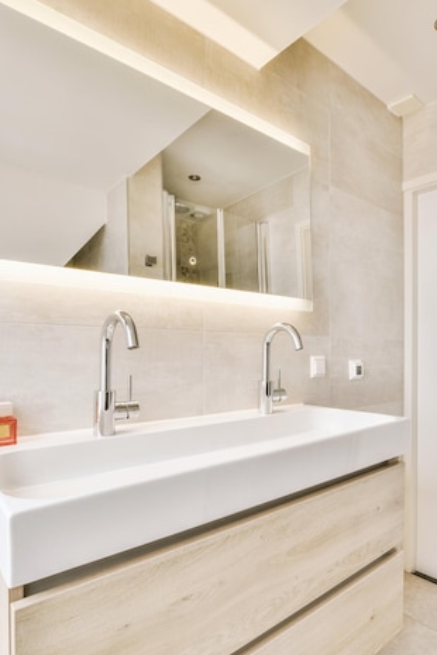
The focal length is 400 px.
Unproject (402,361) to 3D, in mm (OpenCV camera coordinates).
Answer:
(940, 173, 1973)

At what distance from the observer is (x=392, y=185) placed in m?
1.97

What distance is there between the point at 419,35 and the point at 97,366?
1730 millimetres

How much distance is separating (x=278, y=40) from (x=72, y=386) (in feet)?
4.17

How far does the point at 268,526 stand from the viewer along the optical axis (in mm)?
799

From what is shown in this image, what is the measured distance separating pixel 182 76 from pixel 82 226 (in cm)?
59

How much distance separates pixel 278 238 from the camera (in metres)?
1.50

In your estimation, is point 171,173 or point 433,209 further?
point 433,209

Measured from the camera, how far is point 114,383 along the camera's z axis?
1092 mm

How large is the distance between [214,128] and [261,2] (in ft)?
1.22

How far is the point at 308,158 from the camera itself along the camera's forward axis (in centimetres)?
158

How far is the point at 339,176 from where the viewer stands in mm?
1715

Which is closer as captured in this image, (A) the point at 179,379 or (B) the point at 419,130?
(A) the point at 179,379

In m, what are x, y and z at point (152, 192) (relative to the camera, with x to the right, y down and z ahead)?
(-0.19, -0.40, 1.22)

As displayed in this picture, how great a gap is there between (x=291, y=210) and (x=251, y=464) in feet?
3.55

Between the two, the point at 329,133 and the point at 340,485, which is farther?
the point at 329,133

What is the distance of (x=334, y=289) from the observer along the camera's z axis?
167 cm

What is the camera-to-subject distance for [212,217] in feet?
4.43

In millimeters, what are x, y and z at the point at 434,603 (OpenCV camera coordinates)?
(954, 1217, 1664)

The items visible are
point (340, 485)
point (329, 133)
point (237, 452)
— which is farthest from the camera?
point (329, 133)

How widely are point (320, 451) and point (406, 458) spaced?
1.35 m

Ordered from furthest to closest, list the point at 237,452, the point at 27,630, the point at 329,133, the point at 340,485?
the point at 329,133 → the point at 340,485 → the point at 237,452 → the point at 27,630

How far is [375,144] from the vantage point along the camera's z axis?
1.90 m
